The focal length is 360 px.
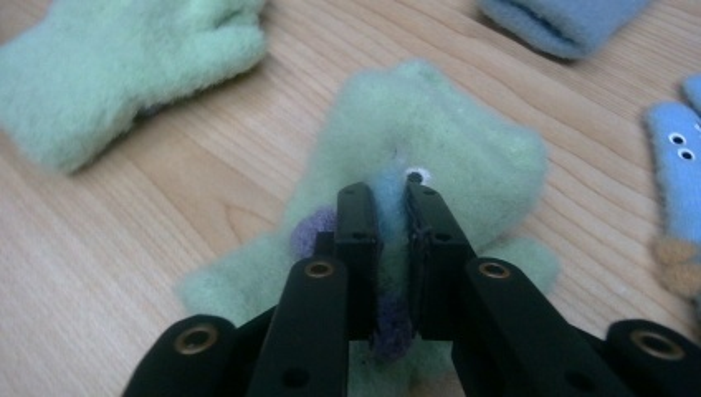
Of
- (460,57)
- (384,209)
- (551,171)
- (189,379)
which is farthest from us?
(460,57)

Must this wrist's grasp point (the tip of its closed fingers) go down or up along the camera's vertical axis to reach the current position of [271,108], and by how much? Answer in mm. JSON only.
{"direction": "up", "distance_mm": 42}

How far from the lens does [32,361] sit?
0.324 ft

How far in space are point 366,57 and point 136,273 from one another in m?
0.12

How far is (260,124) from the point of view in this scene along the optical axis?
5.40 inches

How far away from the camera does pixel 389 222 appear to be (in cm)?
8.7

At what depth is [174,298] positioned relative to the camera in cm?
10.7

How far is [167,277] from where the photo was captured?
4.34 inches

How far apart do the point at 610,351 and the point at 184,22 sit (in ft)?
0.51

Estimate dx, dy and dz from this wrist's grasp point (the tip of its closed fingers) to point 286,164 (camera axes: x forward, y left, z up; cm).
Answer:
(1.7, 3.2, 1.9)

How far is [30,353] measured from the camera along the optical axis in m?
0.10

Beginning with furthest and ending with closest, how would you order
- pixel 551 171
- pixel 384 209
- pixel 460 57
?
pixel 460 57 > pixel 551 171 > pixel 384 209

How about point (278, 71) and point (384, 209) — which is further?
point (278, 71)

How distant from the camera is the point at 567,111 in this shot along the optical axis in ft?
0.47

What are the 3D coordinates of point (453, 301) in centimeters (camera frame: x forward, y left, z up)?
(7.0, -2.0, -2.0)

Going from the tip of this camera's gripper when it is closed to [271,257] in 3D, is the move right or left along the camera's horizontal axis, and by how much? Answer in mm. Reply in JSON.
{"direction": "left", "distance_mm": 30}

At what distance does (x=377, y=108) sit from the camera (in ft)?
0.31

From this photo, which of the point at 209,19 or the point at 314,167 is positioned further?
the point at 209,19

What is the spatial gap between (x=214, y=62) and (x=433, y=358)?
0.12 metres

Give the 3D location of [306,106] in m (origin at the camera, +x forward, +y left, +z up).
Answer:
(0.142, 0.017, 0.036)

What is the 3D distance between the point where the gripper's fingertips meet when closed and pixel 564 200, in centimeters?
6.9

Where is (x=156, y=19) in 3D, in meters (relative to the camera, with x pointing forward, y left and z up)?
(0.130, 0.070, 0.065)

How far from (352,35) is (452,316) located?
0.13 meters

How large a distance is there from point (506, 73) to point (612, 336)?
12.7cm

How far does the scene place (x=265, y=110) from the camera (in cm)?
14.1

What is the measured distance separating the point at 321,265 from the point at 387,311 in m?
0.02

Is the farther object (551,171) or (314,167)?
(551,171)
